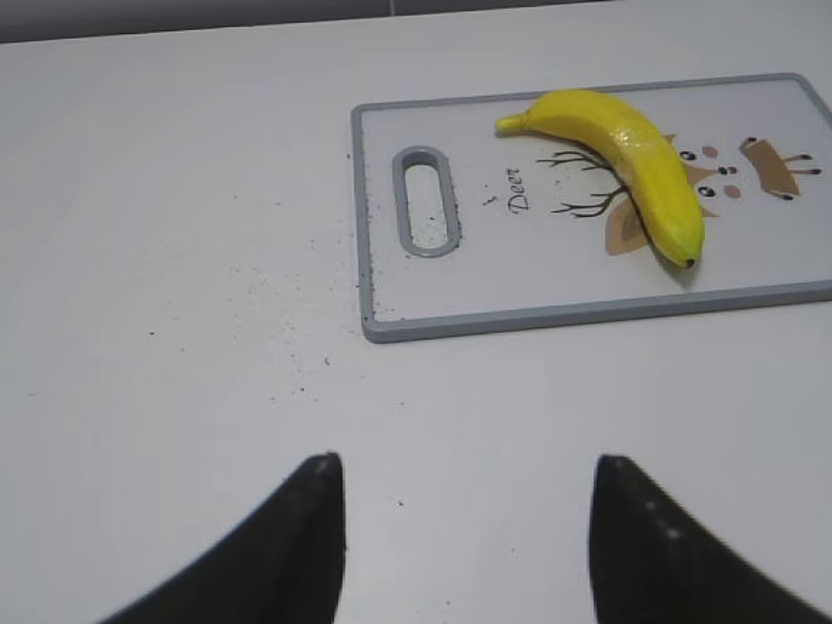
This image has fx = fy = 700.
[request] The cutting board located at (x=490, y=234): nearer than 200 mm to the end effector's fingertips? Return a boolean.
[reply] False
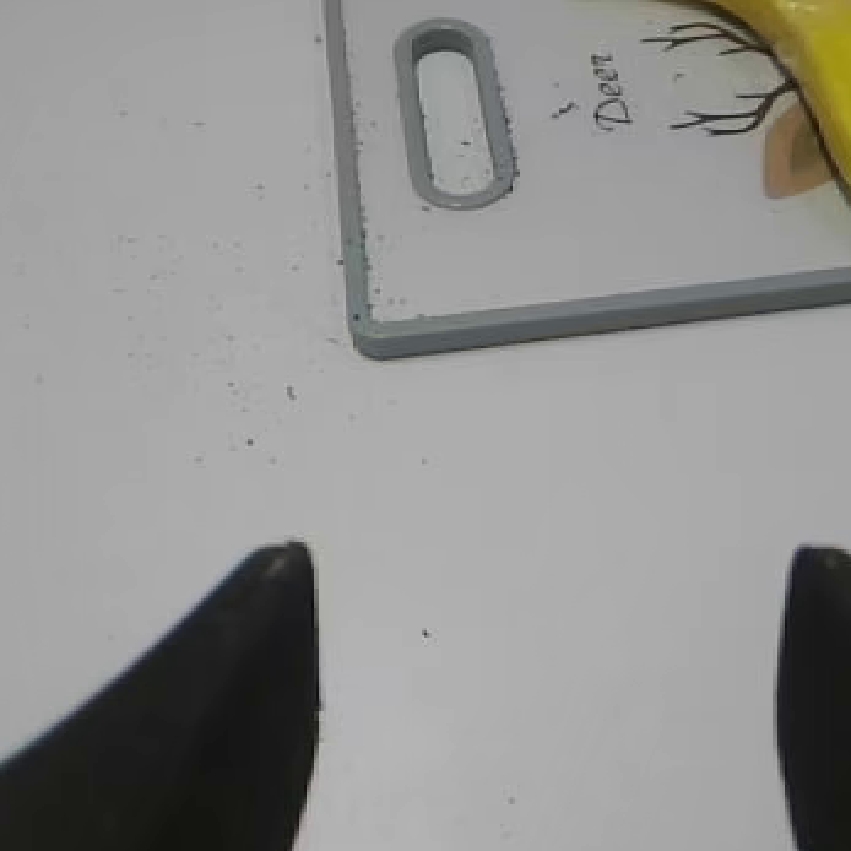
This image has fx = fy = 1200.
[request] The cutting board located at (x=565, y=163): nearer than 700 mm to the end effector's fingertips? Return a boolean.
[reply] True
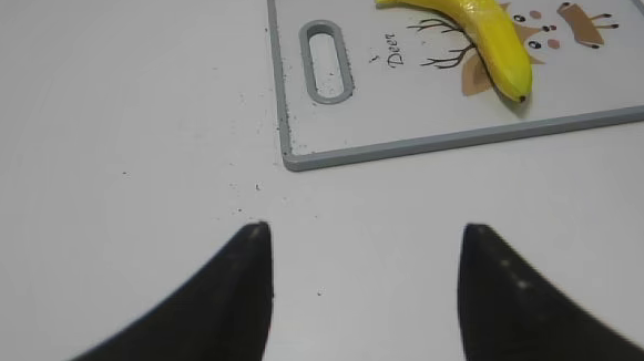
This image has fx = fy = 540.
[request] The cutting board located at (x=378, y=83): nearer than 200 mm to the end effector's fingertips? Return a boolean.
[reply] False
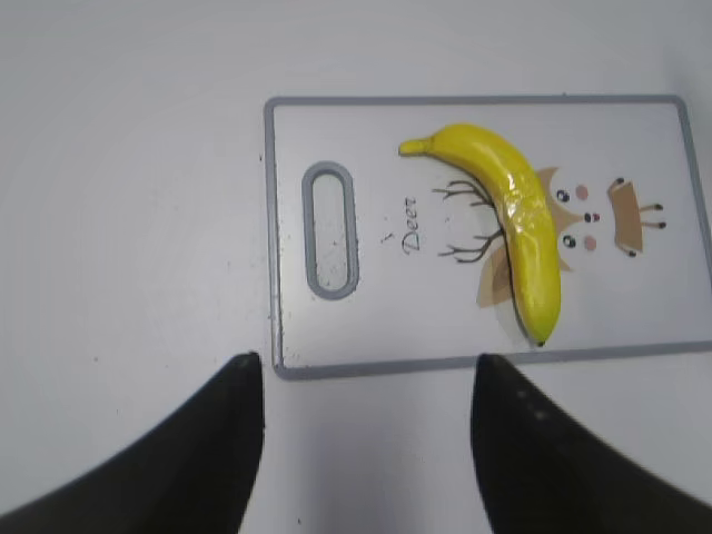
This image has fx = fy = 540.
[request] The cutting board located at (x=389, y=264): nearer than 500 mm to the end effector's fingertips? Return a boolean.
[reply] True
